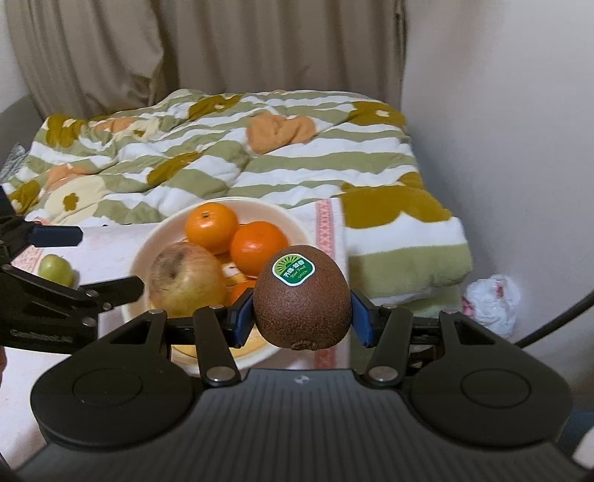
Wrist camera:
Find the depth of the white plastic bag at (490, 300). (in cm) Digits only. 50.4
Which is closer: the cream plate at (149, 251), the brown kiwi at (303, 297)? brown kiwi
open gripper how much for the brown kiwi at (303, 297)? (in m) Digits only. 0.044
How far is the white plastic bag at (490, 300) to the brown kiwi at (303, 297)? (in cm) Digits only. 59.3
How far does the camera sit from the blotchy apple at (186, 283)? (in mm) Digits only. 203
